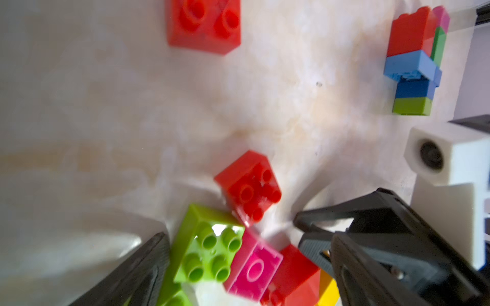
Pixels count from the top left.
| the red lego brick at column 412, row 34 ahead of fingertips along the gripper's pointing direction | 16.5 centimetres |
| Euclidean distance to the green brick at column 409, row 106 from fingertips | 27.8 centimetres |
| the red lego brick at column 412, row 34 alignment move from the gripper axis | 18.9 centimetres to the right, 10.7 centimetres up |
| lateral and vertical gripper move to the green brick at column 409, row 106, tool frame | 22.0 centimetres to the right, 2.8 centimetres up |
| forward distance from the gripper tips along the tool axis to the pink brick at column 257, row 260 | 0.8 centimetres |
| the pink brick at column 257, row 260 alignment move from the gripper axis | 0.7 centimetres to the right, 2.8 centimetres down |
